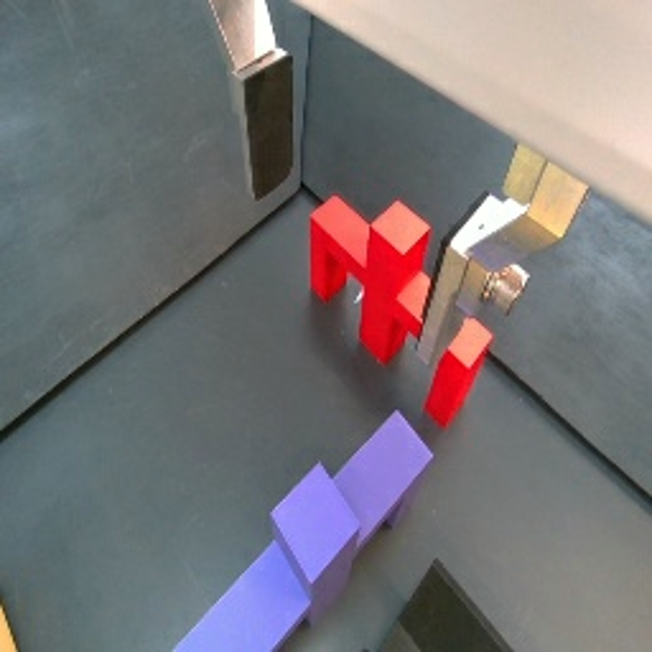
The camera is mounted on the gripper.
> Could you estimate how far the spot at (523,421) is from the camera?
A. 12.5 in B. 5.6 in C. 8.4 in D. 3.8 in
A
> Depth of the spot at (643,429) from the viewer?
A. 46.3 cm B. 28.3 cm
B
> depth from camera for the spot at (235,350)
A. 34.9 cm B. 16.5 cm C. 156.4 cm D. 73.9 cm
A
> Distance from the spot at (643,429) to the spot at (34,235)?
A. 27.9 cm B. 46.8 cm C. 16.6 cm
B
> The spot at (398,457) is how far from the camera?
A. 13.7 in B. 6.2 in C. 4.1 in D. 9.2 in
D
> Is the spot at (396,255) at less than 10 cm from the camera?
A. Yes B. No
B
